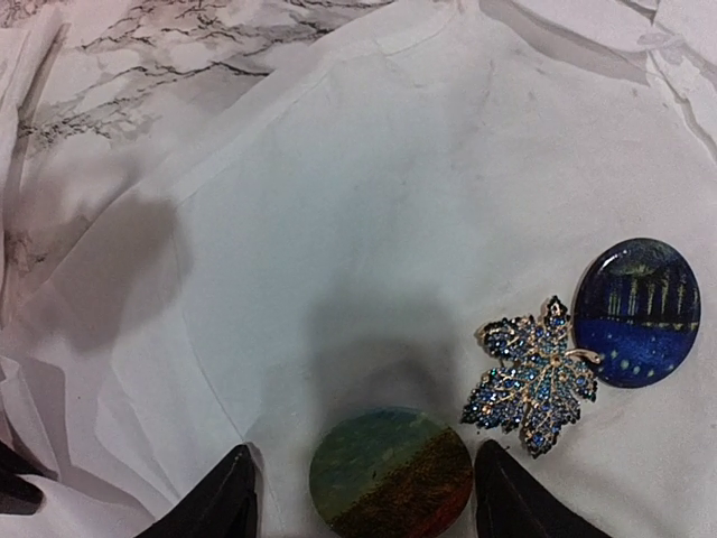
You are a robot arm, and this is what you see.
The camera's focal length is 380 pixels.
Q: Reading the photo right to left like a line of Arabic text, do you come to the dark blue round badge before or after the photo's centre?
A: before
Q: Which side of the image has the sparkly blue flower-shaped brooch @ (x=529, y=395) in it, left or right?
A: right
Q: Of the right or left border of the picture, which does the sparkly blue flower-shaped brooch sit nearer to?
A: right
